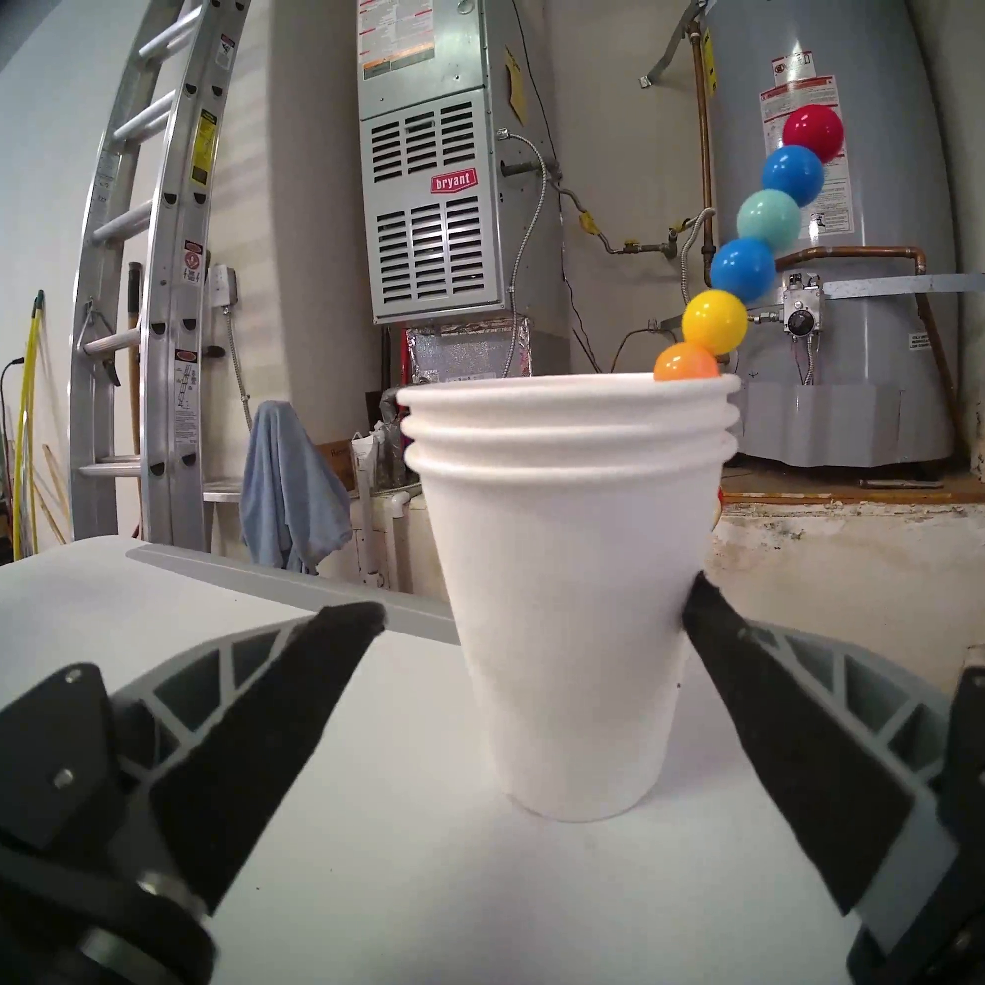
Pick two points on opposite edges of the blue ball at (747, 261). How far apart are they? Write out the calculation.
True size ≈ 1.6 cm
Endpoints: (731, 293), (758, 240)
Size in the image = √((758 − 731)² + (293 − 240)²) = 59 px
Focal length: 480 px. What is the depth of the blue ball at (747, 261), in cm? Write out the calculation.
Distance from the camera = focal length × true size ÷ size in the image = 480 × 1.6 ÷ 59 = 13.0 cm
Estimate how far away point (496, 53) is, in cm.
102.4
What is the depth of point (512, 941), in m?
0.098
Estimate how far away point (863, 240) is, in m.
0.951
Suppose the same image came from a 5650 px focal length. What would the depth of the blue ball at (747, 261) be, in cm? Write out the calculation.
Distance from the camera = focal length × true size ÷ size in the image = 5650 × 1.6 ÷ 59 = 153.2 cm
